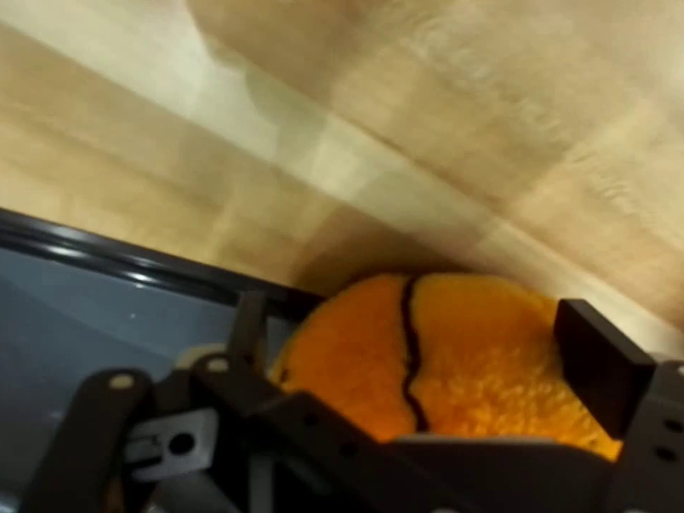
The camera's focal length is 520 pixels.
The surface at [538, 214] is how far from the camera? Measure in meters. Around 0.174 m.
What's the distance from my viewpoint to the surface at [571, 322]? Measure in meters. The camera is 0.154 m from the surface at [571, 322].
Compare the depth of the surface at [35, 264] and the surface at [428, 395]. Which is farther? It would be the surface at [35, 264].
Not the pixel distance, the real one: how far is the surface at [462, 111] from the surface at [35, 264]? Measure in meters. I'd say 0.152 m.
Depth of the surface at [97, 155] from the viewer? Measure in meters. The surface at [97, 155] sits about 0.151 m away.
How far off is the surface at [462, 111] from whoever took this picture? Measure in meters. That's 0.141 m.
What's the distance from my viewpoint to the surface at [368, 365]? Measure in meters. Roughly 0.149 m from the viewpoint.
